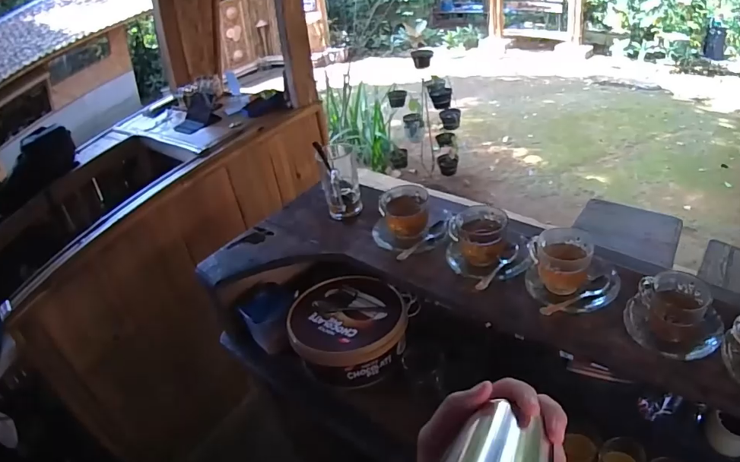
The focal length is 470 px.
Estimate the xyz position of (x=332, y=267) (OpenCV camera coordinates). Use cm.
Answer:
(-6.8, 6.5, 84.8)

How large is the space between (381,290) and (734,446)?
0.619 m

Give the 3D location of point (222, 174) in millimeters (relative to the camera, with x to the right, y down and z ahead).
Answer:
(-511, -195, 1539)

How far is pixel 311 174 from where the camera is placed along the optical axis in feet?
5.959

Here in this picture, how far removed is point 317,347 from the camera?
71.8 cm

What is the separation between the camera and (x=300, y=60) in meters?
1.606

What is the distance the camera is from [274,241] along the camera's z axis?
88.0 centimetres

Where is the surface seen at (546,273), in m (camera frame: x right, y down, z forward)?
(0.243, 0.058, 0.611)

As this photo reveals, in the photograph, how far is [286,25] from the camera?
150.5 centimetres

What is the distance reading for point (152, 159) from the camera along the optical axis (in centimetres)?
207.6

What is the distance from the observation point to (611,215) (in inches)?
48.90

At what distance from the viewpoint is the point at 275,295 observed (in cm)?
81.4

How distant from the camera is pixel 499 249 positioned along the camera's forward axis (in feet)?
2.300
